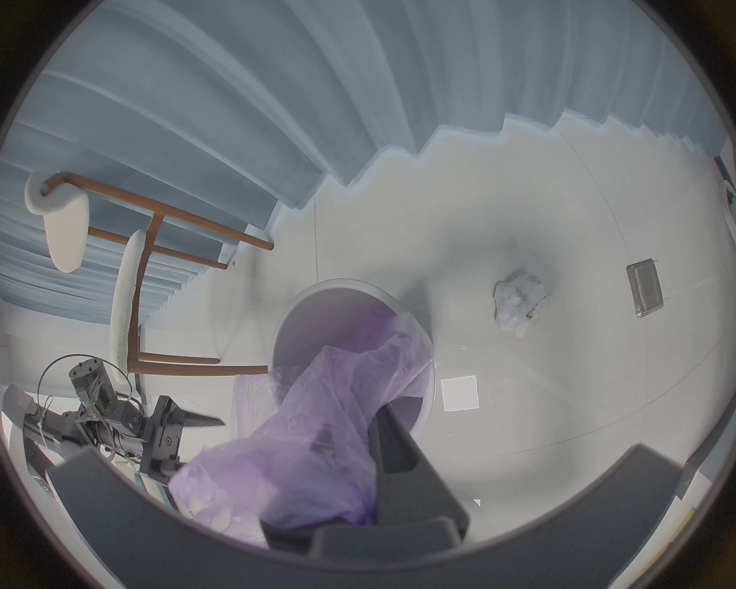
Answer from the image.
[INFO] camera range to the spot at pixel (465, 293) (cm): 39.1
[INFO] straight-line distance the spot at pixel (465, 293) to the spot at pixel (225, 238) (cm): 84.4
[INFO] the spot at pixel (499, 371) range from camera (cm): 33.6
